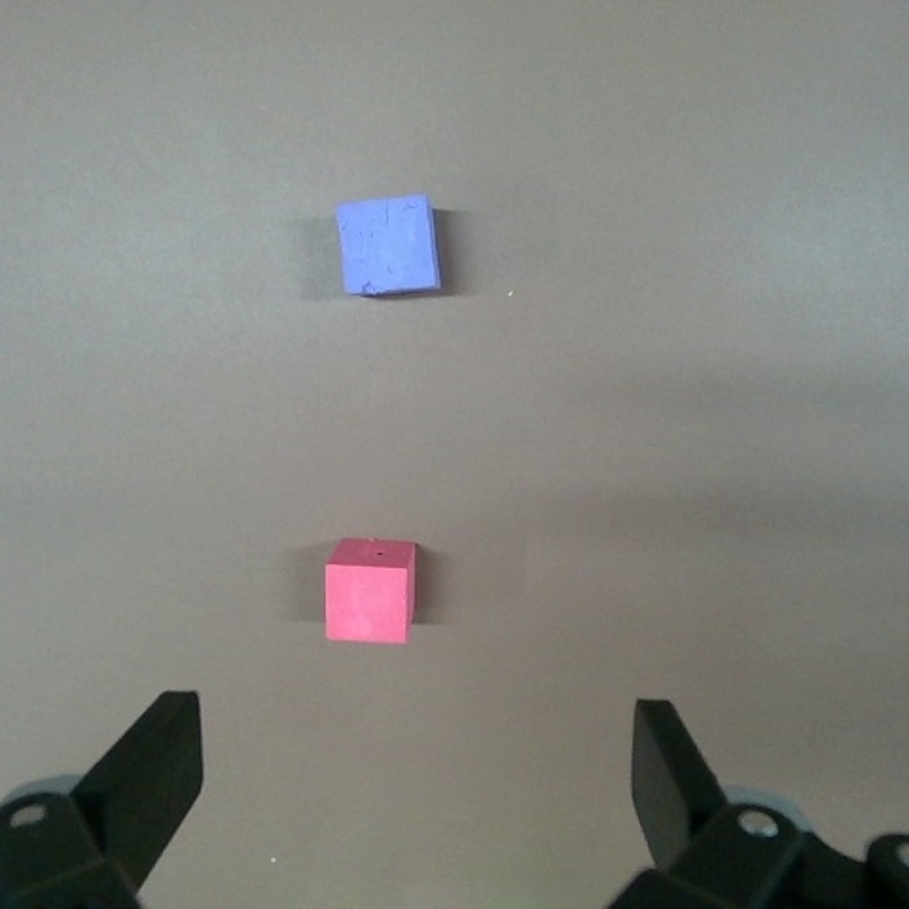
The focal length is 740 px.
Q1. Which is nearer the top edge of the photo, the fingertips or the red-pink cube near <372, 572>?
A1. The red-pink cube near <372, 572>.

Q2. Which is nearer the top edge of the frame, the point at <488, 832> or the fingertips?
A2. The fingertips.

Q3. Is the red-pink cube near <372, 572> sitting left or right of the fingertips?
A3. Left.

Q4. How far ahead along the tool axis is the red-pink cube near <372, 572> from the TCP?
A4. 36.4 cm.

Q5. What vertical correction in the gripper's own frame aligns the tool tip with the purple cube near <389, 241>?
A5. 17.9 cm up.

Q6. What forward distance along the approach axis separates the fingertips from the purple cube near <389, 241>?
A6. 33.6 cm.

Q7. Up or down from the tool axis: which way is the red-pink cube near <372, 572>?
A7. Down.

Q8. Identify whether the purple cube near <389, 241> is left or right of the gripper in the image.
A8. Left.

